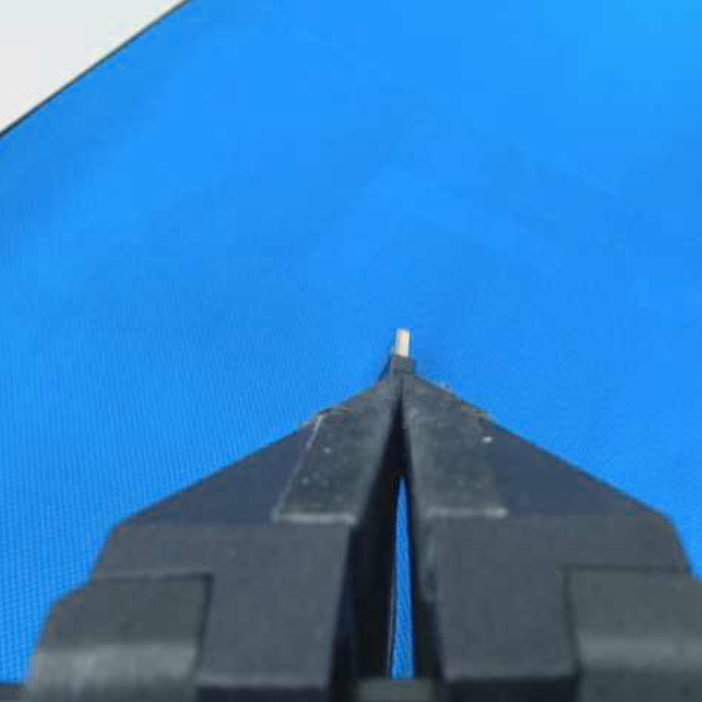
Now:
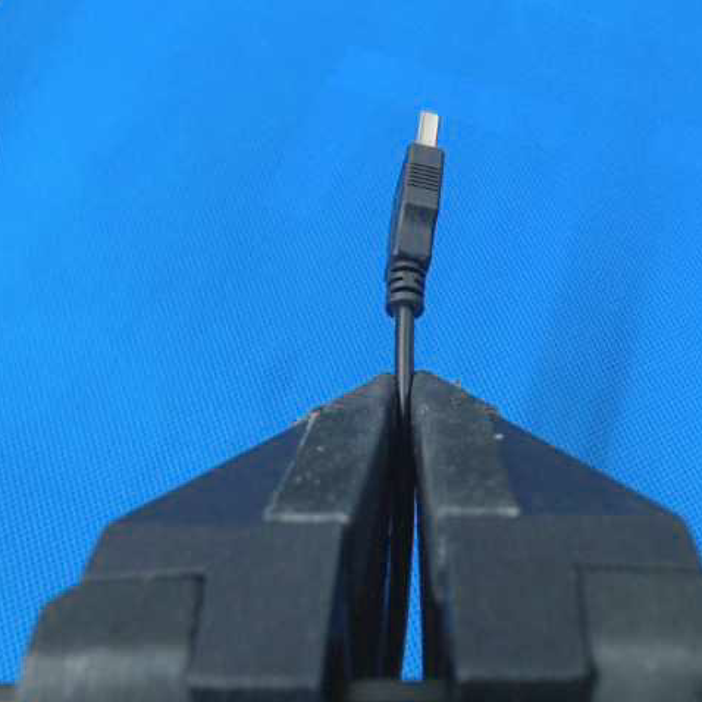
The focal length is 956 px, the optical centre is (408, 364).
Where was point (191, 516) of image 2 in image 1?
on the gripper
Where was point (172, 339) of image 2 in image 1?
[204, 373]
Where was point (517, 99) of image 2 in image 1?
[521, 231]
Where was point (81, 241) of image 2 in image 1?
[134, 280]
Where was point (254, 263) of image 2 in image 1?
[283, 323]
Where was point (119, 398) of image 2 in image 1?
[150, 413]
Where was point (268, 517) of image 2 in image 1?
on the gripper
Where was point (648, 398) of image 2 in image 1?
hidden
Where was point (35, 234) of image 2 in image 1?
[95, 267]
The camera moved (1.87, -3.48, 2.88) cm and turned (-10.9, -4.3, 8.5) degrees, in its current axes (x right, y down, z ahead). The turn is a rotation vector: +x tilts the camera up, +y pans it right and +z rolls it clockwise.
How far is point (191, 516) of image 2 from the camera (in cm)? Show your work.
In image 1: it moves with the camera, so can't triangulate
Depth by eye ~ 9.5 cm
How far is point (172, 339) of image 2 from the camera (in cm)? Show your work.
In image 1: (204, 373)
Lens distortion: small
Corrected for the turn = (204, 373) rotated by (10.9, 4.3, -8.5) degrees = (266, 216)
Disparity in y = 216 - 339 = -123 px
Pixels from centre = 216 - 364 = -148 px
Depth = (focal length * move down - pixels from centre * move ahead) / disparity = (956 * (-3.48) - (-148) * 2.88) / (-123) = (-3326.88 - (-426.24)) / (-123) = -2900.64 / (-123) = 23.6 cm
